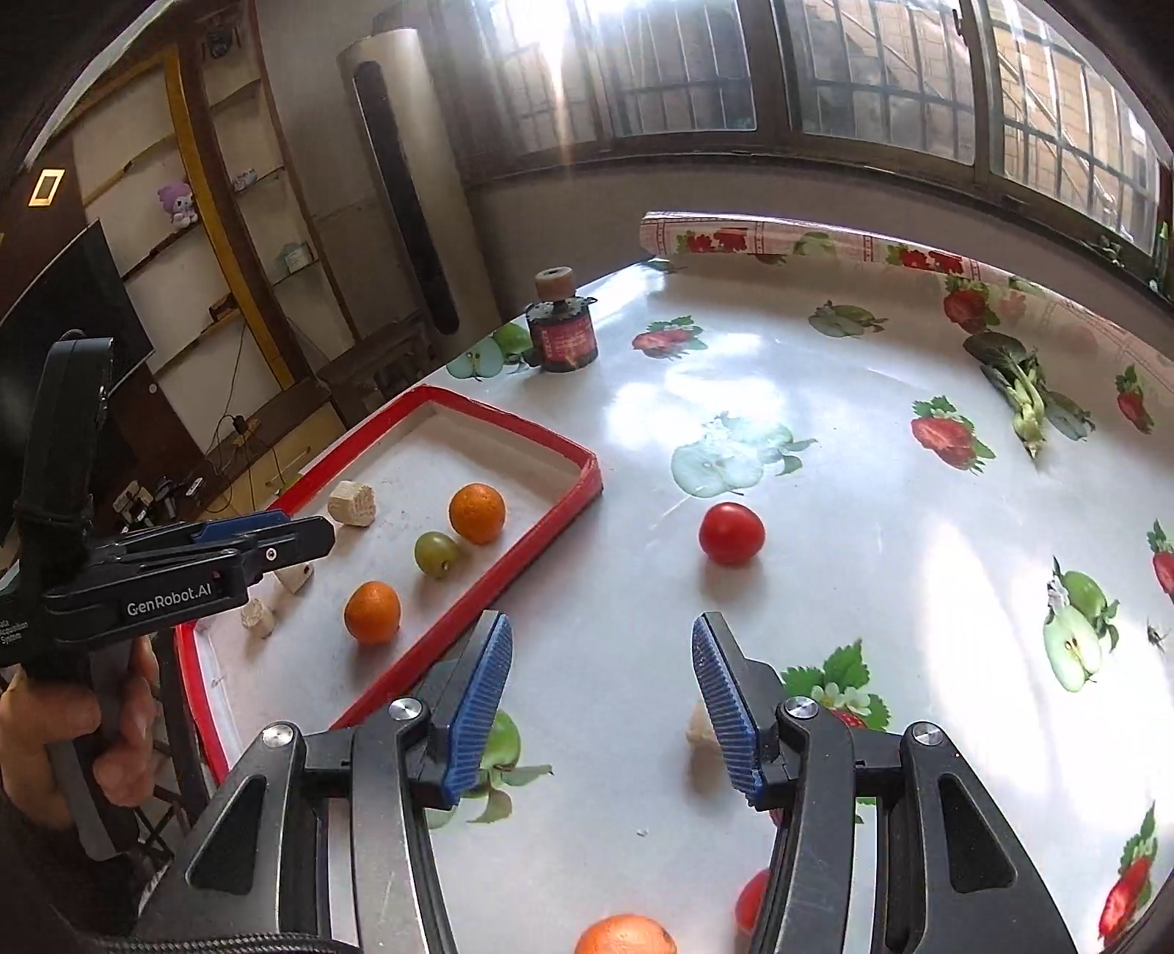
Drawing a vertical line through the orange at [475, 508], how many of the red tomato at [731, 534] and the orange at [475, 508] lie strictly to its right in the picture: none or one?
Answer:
one
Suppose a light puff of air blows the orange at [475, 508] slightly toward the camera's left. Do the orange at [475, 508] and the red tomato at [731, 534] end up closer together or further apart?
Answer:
further apart
